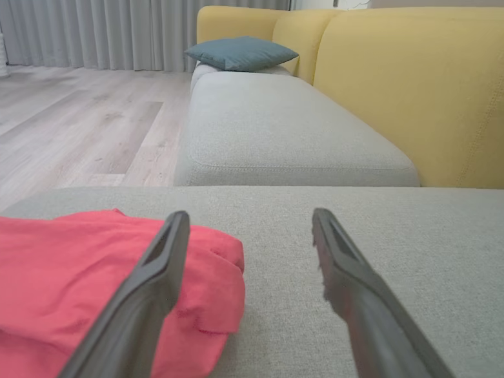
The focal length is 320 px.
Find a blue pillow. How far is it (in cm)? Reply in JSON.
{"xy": [236, 54], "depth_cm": 162.1}
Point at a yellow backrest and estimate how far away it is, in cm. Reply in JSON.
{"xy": [479, 83], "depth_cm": 61.7}
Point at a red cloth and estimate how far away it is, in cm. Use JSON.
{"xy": [44, 269], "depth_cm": 20.8}
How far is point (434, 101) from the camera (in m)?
0.736
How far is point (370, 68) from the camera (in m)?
1.040
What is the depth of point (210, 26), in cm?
264.5
